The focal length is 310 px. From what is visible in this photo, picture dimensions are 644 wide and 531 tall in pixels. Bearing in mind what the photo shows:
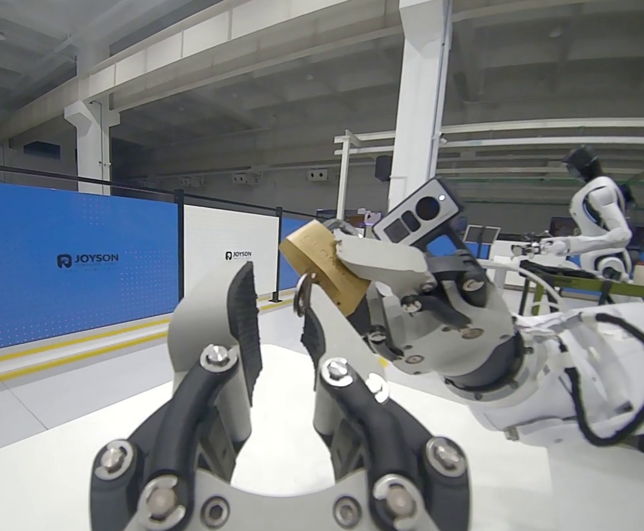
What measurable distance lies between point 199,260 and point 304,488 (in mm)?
2639

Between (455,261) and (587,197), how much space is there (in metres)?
2.55

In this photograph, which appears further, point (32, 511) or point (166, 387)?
point (166, 387)

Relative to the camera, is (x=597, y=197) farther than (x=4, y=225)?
Yes

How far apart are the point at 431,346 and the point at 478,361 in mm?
38

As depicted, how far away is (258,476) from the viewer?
1.145 ft

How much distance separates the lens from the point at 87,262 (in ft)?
6.17

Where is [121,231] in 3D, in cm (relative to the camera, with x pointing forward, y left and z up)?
(206.8, 140.2, 24.4)

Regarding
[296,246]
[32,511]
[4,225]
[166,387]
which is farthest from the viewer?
[4,225]

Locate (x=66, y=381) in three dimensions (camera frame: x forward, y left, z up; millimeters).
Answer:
(1466, 1375, -620)

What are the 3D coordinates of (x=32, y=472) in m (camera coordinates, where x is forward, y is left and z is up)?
(0.295, 0.339, -0.241)

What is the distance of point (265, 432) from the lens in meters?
0.44

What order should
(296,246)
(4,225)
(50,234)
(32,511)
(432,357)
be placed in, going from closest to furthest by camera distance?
1. (296,246)
2. (432,357)
3. (32,511)
4. (4,225)
5. (50,234)

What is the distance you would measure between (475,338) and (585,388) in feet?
0.42

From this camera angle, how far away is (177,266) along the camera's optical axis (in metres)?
2.51

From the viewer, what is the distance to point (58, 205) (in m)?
1.71

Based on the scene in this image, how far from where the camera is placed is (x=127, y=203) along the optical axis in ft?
6.87

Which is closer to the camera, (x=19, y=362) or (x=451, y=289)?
(x=451, y=289)

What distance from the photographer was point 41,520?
0.790 feet

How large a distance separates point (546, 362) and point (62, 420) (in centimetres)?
171.9

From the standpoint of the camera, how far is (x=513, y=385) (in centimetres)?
21.6

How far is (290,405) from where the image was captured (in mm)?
515

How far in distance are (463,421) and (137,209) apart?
236.8 cm
